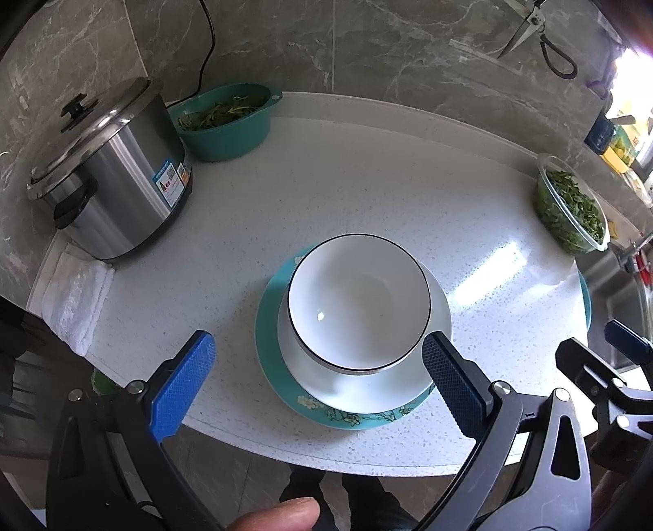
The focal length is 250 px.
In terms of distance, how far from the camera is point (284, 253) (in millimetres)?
363

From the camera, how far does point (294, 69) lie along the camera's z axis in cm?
42.8

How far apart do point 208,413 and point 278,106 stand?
2.045 feet

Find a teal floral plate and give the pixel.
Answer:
(269,347)

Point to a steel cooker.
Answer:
(110, 172)

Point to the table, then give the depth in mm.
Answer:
[367, 172], 428 mm

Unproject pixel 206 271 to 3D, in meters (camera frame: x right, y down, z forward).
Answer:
(-0.177, 0.008, 0.350)

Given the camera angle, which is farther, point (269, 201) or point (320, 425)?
point (269, 201)

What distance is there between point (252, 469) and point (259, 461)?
0.187 feet

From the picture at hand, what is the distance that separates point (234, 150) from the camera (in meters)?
0.434

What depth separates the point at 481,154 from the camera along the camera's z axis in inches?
18.37

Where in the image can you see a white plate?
(367, 388)

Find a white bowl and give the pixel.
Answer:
(359, 302)

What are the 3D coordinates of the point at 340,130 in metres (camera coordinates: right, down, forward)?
(0.035, -0.290, 0.481)

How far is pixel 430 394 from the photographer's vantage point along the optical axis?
10.90 inches

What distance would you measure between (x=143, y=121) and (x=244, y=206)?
0.224 m

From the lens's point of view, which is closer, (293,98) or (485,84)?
(485,84)

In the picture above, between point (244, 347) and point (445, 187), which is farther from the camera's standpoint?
point (445, 187)

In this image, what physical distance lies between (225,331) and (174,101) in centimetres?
68.3

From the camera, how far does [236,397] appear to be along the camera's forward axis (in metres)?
0.272

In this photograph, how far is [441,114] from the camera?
1.428 ft

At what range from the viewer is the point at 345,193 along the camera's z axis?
1.338ft
